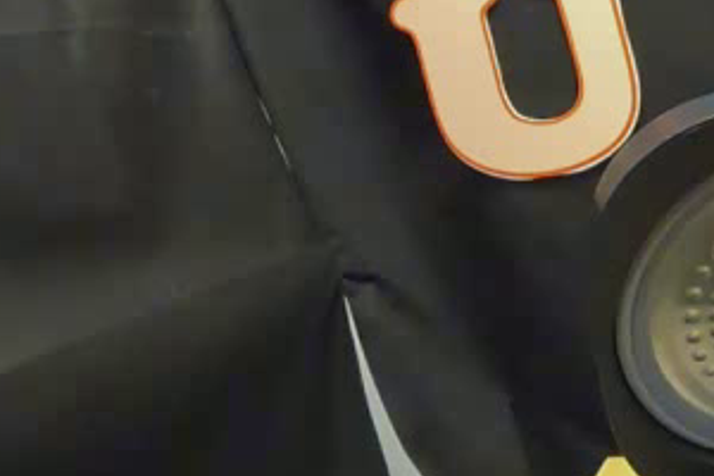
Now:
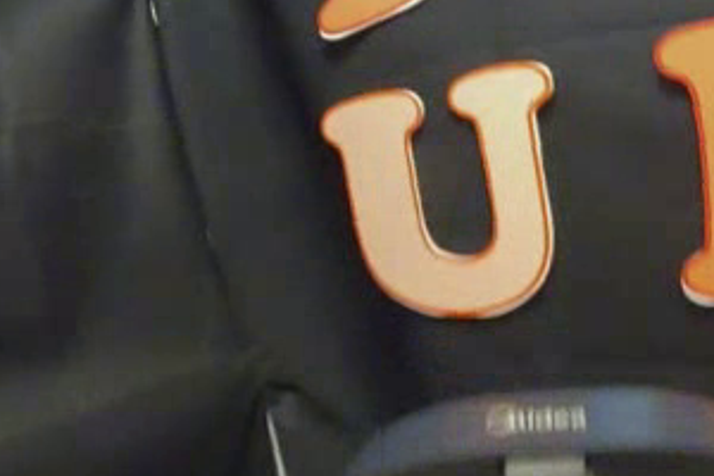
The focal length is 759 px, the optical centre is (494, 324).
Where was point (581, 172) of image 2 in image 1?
[654, 31]
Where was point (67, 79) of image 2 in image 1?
out of view
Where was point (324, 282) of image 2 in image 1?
[395, 171]
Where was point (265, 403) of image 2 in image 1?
[344, 295]
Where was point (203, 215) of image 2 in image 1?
[268, 118]
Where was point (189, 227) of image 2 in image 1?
[256, 129]
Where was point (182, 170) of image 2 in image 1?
[243, 75]
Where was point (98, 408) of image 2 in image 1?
[189, 302]
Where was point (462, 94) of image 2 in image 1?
out of view
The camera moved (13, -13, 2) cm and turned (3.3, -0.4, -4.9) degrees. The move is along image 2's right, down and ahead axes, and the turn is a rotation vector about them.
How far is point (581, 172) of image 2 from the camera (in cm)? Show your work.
In image 1: (654, 31)
Lens distortion: too large to triangulate
Estimated depth ≈ 80.3 cm
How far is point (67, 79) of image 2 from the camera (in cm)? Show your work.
In image 1: out of view, so can't triangulate
Estimated depth ≈ 86.3 cm
